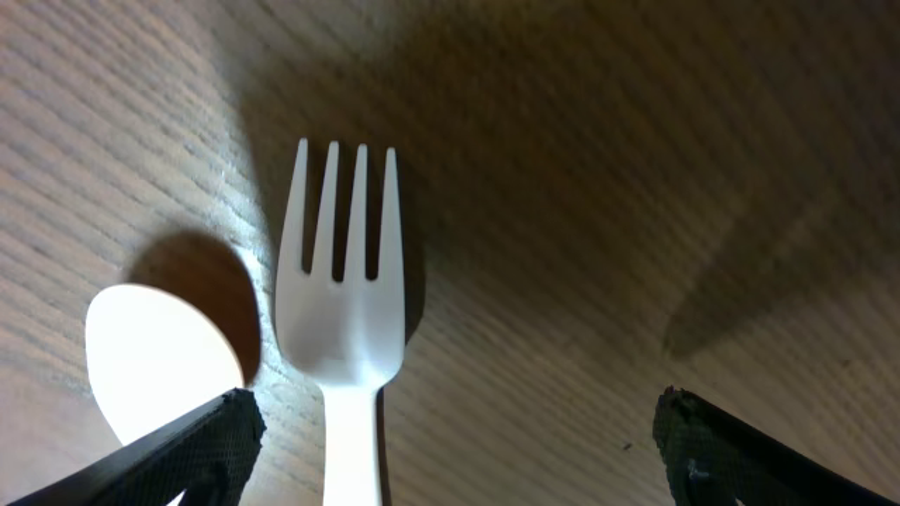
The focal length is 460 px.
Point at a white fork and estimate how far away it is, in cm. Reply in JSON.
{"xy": [339, 318], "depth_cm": 8.9}
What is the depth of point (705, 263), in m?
0.092
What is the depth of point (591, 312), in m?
0.099
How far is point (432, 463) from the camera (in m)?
0.124
